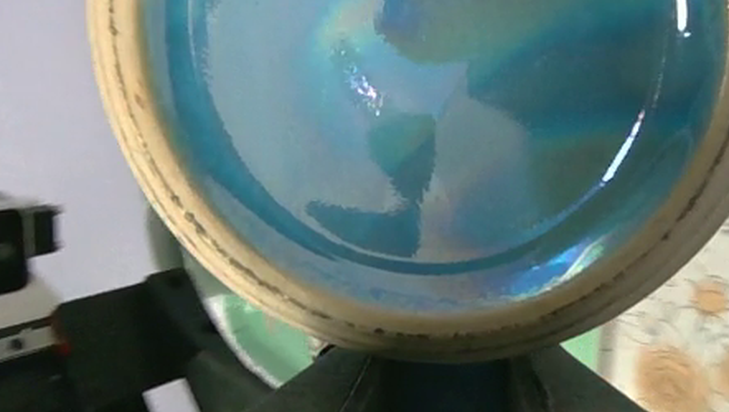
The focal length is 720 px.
Query: From this vantage point, how far off is the surface at x=691, y=203 (inches)?
Result: 3.1 inches
Query: Is the separation between the surface at x=137, y=323 and the camera under 8 inches? (Y/N)
Result: N
Query: i need the depth for the surface at x=606, y=168
In inches, please.
Result: 3.4 inches
Query: What's the distance to the surface at x=520, y=313 from the camera position (inches)?
Result: 3.5 inches
Query: Give the 3D distance separating the surface at x=520, y=313 and the surface at x=378, y=175. In inches, please.
Result: 1.0 inches
